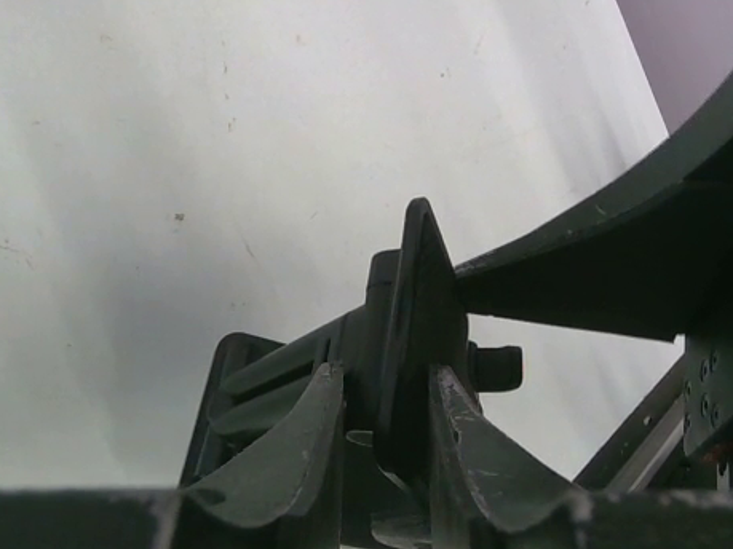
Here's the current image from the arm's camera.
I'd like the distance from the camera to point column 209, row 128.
31.2 centimeters
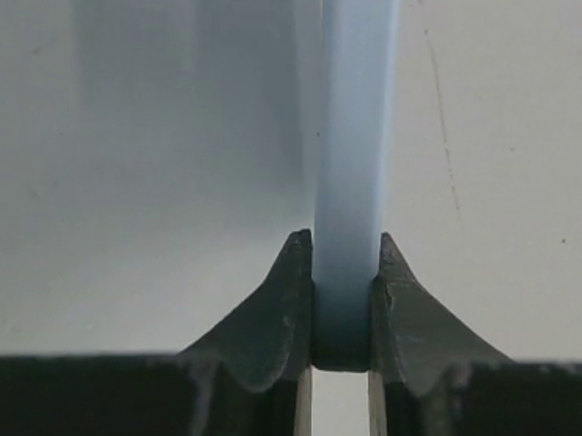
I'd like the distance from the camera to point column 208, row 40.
17.2 centimeters
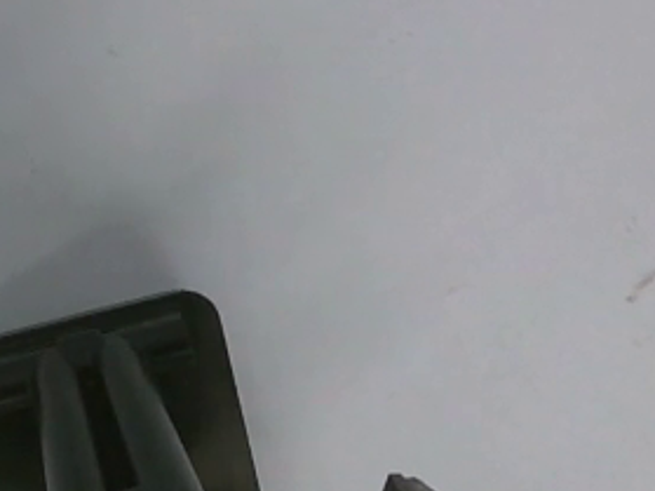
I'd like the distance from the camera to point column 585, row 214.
30.4 centimeters
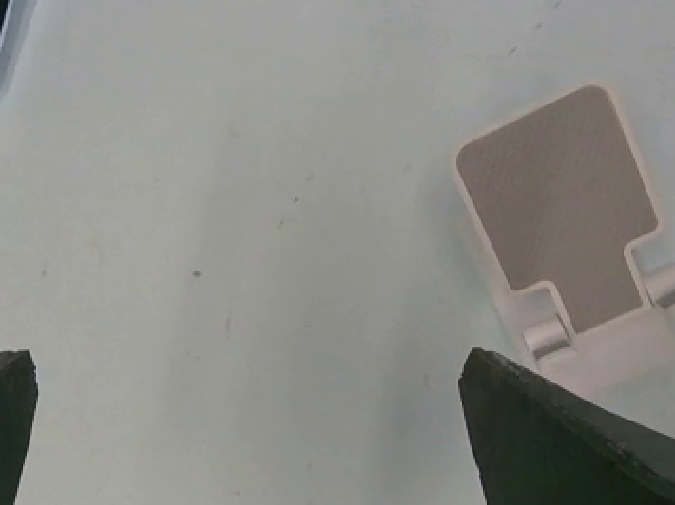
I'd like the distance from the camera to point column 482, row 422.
14.1 centimeters
